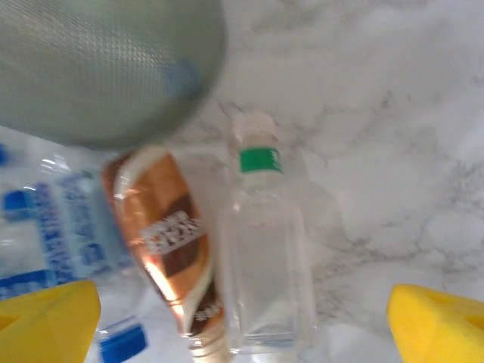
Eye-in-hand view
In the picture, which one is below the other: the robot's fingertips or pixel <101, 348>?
pixel <101, 348>
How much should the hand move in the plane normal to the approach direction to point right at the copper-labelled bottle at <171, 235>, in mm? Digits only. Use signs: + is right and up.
-49, -44
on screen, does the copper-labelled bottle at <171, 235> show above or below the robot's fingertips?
above
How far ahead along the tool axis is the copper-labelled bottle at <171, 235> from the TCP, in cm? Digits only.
9.8
